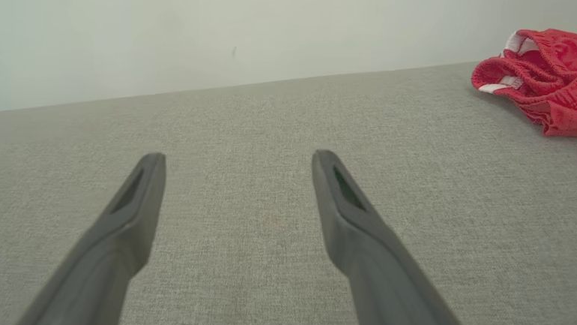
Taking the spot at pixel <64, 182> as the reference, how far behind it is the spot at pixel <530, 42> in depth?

6.1 cm

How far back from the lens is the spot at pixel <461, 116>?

33.4 cm

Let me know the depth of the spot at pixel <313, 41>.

59.6 cm

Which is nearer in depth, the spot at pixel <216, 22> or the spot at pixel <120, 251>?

the spot at pixel <120, 251>

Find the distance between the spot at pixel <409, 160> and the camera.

28.6 cm

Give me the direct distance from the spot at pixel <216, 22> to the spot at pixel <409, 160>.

42.7 cm

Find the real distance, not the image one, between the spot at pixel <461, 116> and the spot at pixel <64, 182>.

34.9 cm

